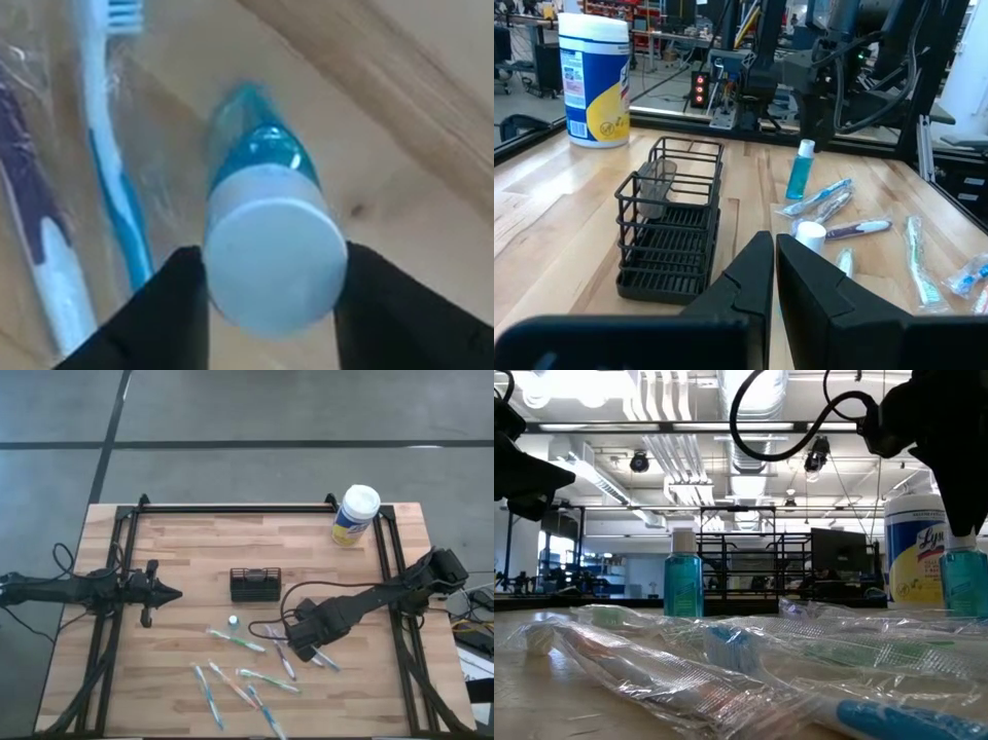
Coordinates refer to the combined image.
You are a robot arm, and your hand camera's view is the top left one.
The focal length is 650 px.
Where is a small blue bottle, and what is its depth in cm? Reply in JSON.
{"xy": [264, 224], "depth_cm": 9.7}
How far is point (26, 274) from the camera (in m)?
0.189
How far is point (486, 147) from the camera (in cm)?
19.5
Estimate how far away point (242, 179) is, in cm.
11.0
